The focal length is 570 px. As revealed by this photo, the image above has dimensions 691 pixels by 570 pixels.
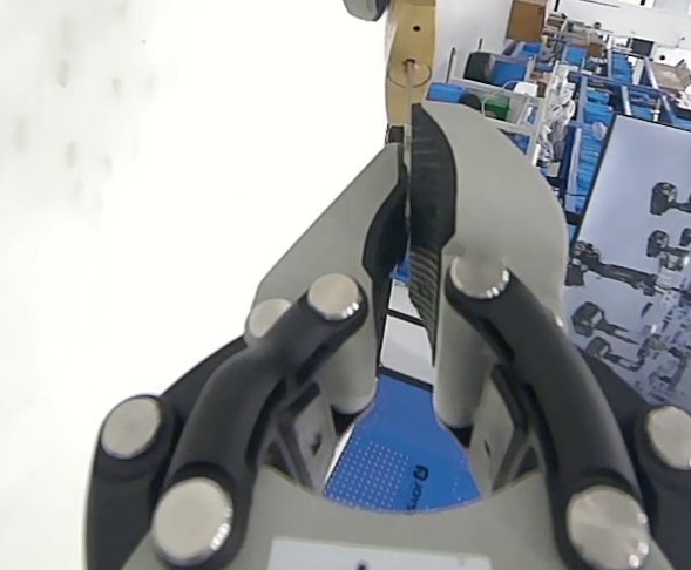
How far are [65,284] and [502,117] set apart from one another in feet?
10.71

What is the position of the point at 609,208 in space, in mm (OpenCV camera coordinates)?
(983, -271, 2052)

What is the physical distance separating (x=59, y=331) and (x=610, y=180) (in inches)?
82.84

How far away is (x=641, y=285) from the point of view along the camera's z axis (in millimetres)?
2175

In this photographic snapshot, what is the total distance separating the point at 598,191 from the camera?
2.03 meters

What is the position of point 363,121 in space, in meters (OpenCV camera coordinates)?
(0.013, -0.127, 0.434)

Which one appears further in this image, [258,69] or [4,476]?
[258,69]

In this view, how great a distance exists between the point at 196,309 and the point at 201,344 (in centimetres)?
2.9

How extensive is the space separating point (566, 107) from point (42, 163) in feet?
10.13

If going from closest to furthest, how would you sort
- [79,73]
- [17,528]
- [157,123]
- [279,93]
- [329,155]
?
[79,73]
[157,123]
[17,528]
[279,93]
[329,155]

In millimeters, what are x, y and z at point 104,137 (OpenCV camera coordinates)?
(-90, -53, 204)

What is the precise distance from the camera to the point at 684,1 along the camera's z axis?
210.42 inches

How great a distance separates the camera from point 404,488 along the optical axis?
306.2 centimetres

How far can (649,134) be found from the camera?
184.6cm

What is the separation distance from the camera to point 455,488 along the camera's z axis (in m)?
3.04

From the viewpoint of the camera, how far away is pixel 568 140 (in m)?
3.63

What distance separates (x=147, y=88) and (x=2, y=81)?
0.06 metres

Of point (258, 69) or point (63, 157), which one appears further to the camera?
point (258, 69)

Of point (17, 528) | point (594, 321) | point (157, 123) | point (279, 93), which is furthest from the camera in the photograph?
point (594, 321)

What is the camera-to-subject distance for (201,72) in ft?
0.77

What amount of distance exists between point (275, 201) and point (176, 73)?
0.434ft

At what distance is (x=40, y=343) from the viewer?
0.22 meters

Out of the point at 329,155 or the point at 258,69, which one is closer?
the point at 258,69
